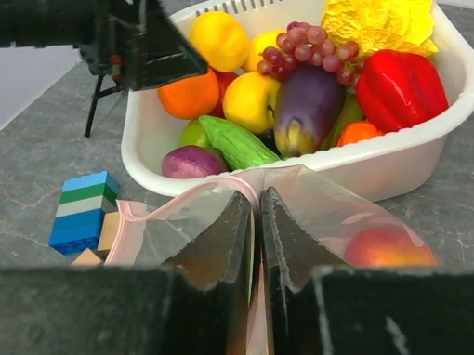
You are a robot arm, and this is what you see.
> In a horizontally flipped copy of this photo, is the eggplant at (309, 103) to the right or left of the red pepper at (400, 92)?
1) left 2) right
2
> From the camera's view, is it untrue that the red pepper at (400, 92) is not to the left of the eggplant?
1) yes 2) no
2
